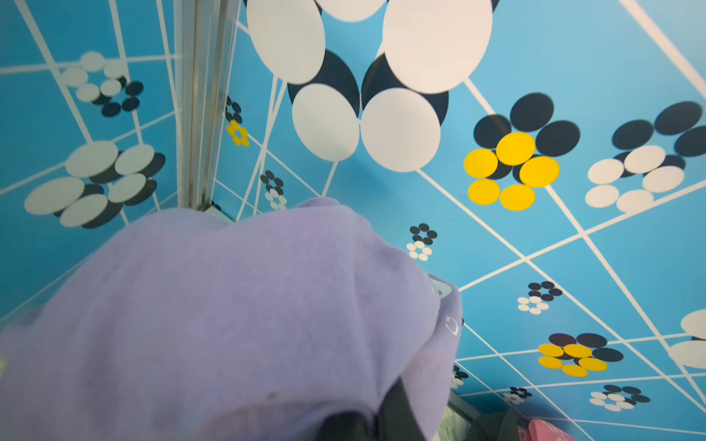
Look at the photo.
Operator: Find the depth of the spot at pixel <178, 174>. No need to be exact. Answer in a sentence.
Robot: The spot at pixel <178, 174> lies at roughly 16 in from the camera.
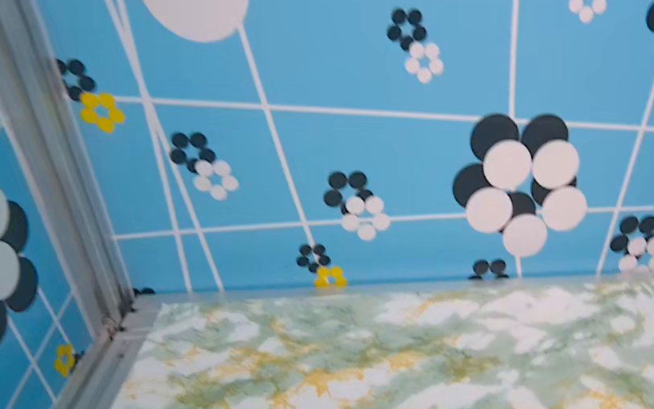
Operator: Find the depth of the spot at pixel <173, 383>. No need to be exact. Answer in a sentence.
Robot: The spot at pixel <173, 383> lies at roughly 21 in from the camera.
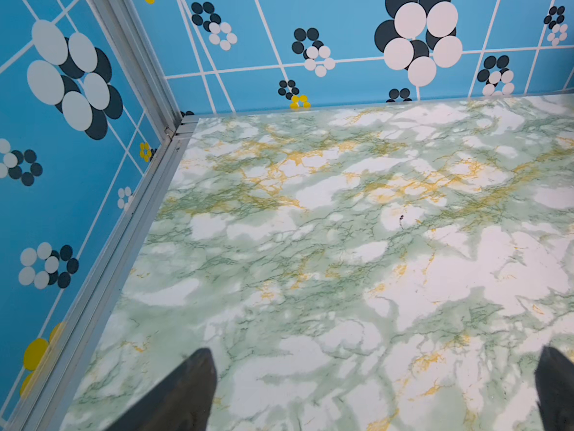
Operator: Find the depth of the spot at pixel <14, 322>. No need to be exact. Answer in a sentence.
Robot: The spot at pixel <14, 322> lies at roughly 17 in from the camera.
